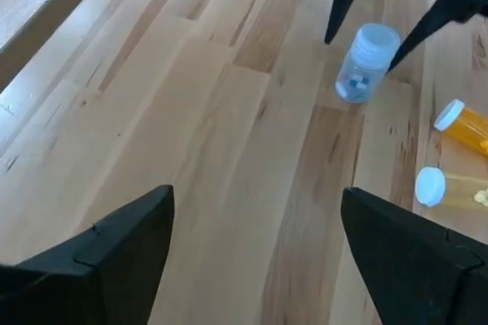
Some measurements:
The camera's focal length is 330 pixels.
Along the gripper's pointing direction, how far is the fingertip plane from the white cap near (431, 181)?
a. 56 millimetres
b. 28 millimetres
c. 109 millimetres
c
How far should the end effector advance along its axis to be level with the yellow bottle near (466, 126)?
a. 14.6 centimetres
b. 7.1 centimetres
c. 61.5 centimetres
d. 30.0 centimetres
a
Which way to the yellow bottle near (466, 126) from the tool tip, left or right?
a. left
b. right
b
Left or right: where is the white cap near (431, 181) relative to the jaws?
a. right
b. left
a
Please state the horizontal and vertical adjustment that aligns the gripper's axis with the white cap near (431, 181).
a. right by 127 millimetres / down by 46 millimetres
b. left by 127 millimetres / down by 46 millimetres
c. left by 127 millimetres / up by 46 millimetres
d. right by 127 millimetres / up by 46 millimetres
a
